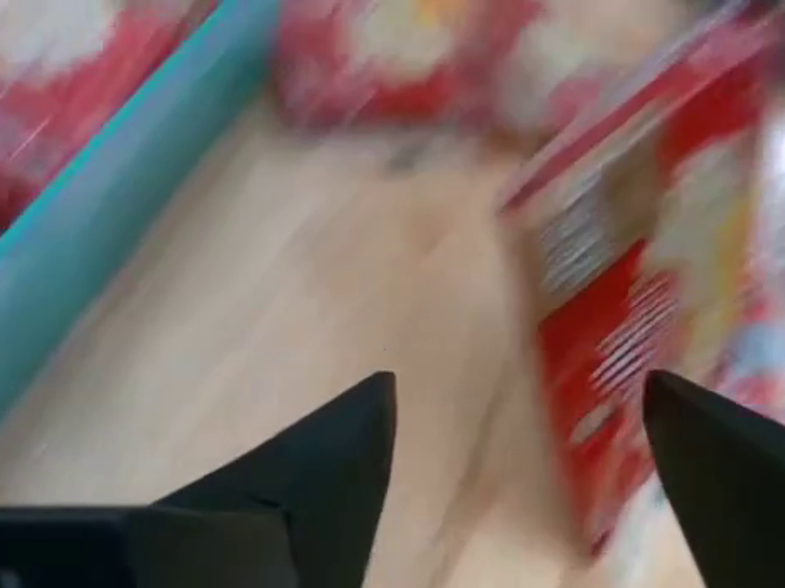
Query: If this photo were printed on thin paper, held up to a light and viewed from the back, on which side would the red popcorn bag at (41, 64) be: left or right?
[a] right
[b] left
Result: a
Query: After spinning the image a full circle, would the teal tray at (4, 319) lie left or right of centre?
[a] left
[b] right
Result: a
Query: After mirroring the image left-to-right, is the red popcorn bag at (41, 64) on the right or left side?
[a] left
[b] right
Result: b
